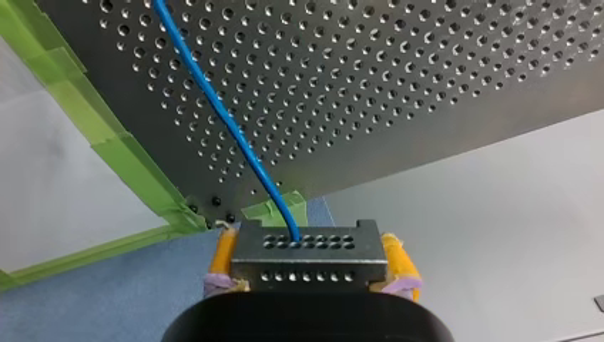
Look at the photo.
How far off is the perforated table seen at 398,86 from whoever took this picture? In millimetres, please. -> About 381 mm
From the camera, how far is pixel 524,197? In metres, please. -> About 0.792 m
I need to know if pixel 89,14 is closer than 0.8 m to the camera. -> Yes
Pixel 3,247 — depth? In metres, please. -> About 0.516 m
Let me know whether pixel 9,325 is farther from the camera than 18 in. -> Yes
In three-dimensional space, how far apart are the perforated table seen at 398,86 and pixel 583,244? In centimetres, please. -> About 57.9 cm
